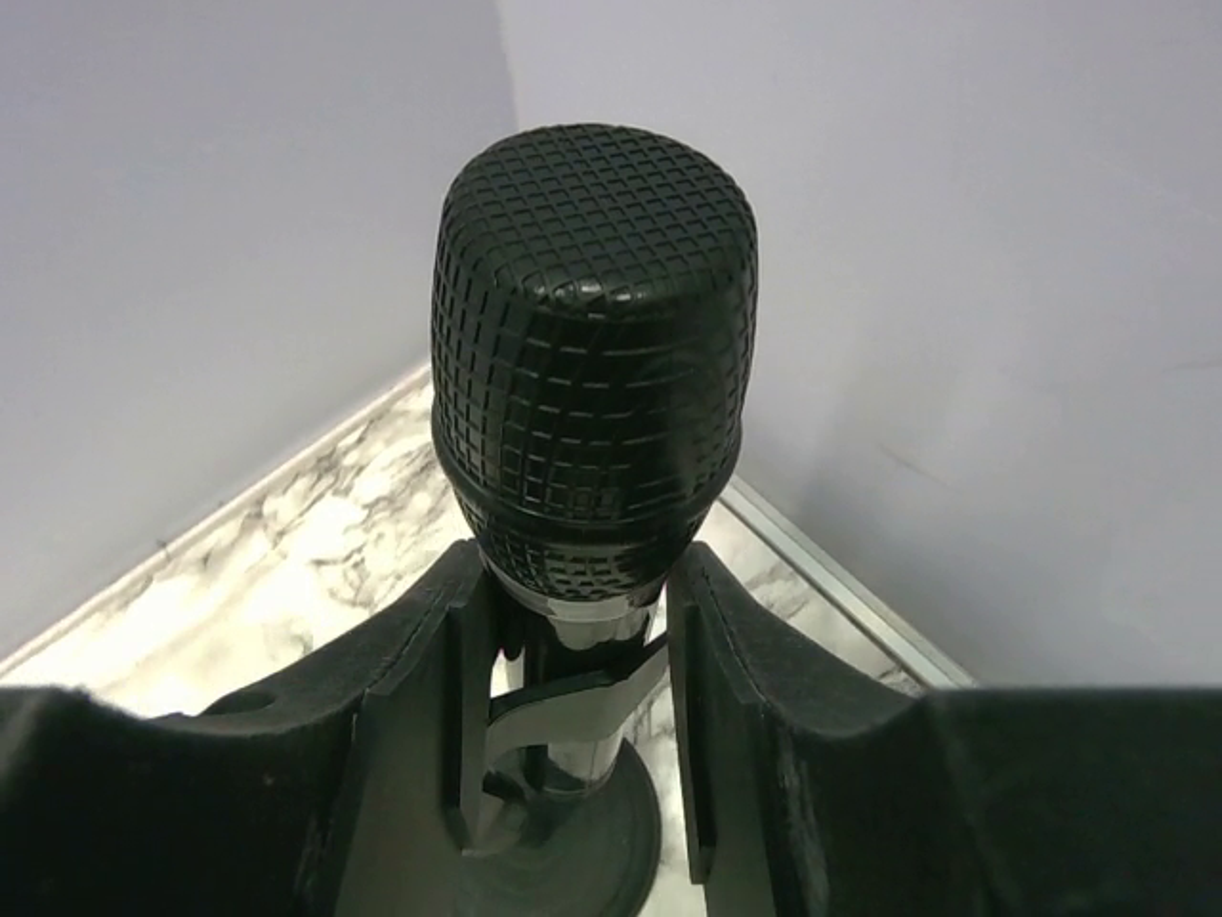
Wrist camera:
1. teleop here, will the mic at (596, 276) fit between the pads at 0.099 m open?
yes
